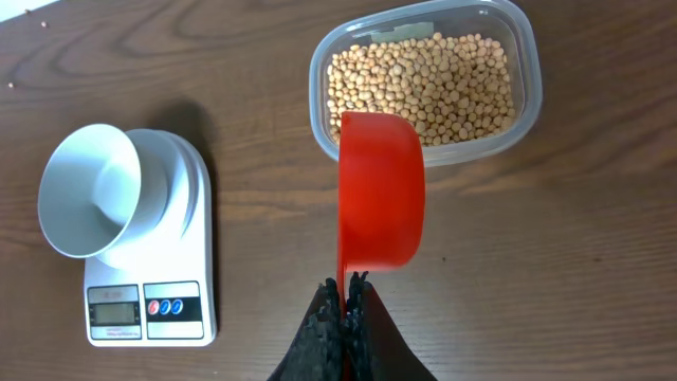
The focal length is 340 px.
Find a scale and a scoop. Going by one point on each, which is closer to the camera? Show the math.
Scale: at (149, 292), depth ≈ 34.2 cm
Scoop: at (382, 174), depth ≈ 9.6 cm
Comparison: 9.6 < 34.2
Answer: scoop
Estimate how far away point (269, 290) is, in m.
0.328
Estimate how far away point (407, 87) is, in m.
0.263
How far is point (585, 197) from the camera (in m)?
0.266
